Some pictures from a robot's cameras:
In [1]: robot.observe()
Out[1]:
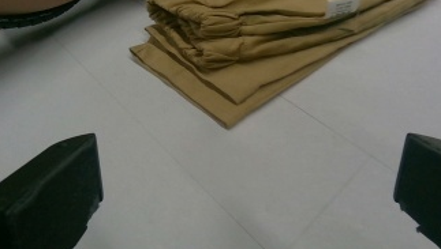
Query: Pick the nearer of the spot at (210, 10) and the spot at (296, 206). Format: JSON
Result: {"answer": "spot at (296, 206)"}
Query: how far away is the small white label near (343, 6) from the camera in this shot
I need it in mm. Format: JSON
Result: {"answer_mm": 234}
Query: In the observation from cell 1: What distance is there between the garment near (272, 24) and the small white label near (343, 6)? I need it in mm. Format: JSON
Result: {"answer_mm": 57}
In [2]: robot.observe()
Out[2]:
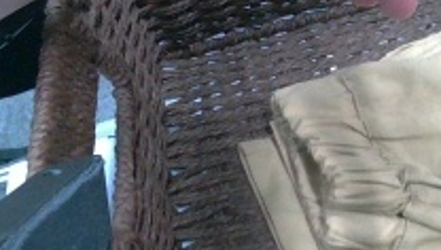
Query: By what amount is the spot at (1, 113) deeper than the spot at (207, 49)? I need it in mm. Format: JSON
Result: {"answer_mm": 1000}
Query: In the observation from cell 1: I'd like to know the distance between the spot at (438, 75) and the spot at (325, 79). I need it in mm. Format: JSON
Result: {"answer_mm": 82}
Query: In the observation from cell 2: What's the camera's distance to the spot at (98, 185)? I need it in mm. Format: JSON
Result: {"answer_mm": 89}
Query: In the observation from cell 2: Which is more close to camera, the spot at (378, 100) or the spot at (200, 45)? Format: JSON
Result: {"answer": "spot at (378, 100)"}
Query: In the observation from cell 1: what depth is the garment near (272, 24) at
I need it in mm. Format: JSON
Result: {"answer_mm": 237}
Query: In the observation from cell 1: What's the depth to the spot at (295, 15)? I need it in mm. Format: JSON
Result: {"answer_mm": 241}
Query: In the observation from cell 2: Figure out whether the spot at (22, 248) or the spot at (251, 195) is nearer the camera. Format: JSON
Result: {"answer": "spot at (22, 248)"}
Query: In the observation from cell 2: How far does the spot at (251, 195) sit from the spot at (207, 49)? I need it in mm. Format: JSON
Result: {"answer_mm": 123}
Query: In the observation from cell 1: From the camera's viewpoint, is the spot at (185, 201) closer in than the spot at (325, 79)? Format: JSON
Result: {"answer": true}
